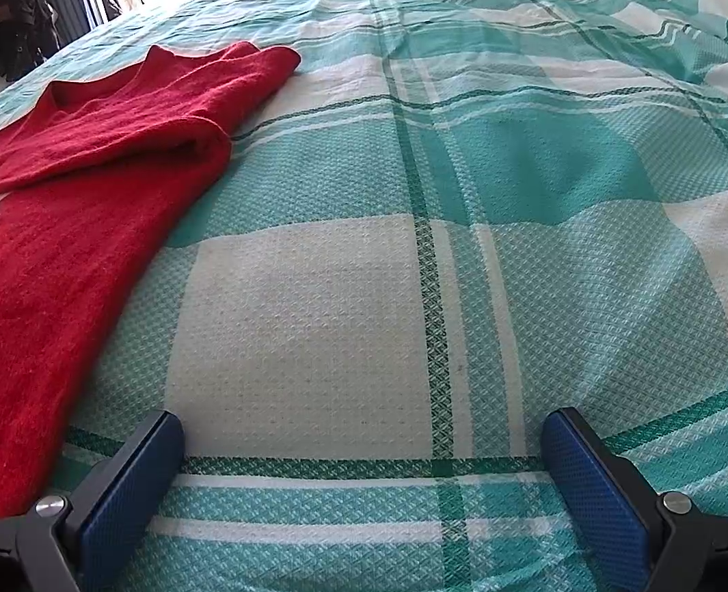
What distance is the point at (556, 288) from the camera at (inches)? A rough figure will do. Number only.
4
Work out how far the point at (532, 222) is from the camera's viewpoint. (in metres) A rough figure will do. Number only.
0.12
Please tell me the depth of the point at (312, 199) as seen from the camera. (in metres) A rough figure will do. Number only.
0.14
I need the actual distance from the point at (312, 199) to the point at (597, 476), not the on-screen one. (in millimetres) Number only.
119
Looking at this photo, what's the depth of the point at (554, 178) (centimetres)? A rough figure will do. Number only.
13
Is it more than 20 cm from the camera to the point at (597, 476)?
No
